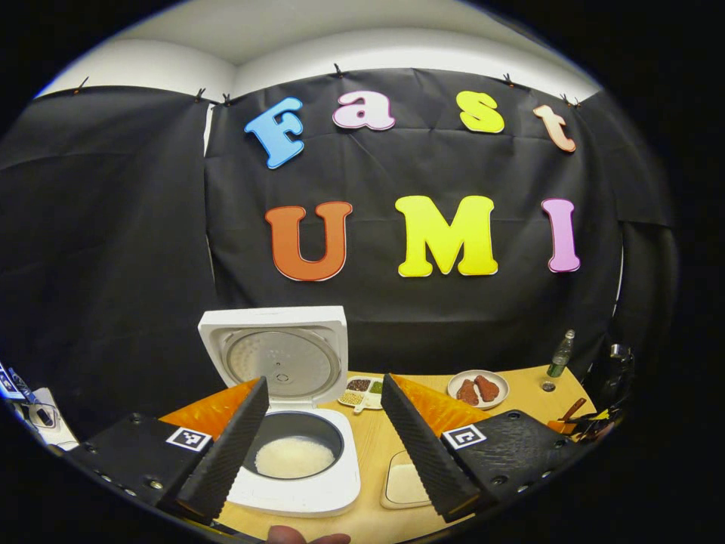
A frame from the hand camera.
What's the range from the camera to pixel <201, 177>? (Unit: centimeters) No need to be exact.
72 cm
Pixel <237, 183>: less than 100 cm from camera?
yes
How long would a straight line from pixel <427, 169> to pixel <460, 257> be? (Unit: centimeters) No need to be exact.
34 cm
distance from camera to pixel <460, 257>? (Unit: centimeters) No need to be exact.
75 cm
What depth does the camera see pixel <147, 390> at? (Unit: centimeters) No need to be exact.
48 cm
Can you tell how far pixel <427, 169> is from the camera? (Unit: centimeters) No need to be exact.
71 cm
